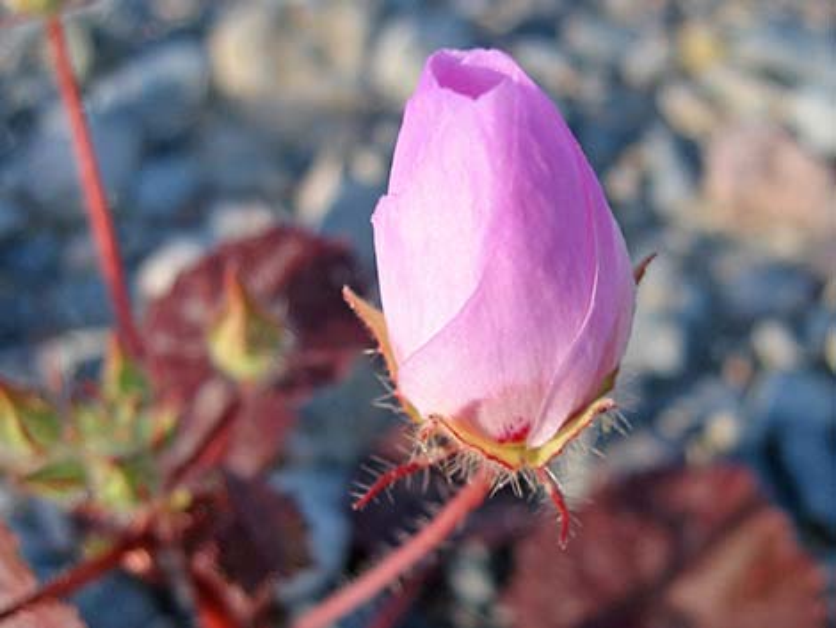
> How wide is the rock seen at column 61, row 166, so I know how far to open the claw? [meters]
0.014 m
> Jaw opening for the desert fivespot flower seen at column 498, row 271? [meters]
0.016 m
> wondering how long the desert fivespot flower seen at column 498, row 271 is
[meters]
0.028 m
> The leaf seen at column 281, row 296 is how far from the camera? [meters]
0.175 m
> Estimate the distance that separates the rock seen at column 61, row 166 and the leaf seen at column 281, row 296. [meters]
0.055 m
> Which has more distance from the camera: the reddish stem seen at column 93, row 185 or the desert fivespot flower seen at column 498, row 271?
the reddish stem
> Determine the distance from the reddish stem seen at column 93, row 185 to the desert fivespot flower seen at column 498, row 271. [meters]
0.058 m
